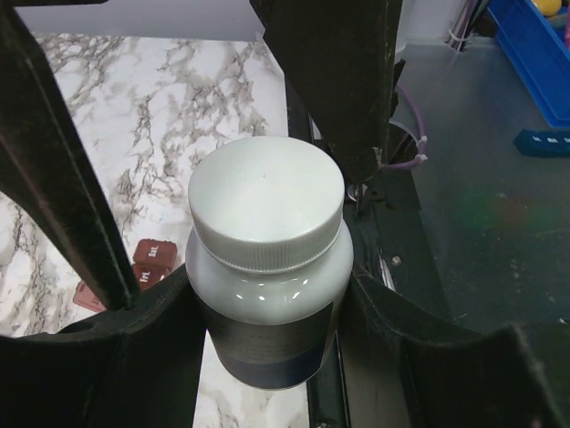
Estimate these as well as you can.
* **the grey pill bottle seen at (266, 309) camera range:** 92mm.
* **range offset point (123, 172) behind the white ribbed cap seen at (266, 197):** 363mm.
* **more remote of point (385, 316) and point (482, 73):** Point (482, 73).
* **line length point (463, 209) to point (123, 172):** 434mm.
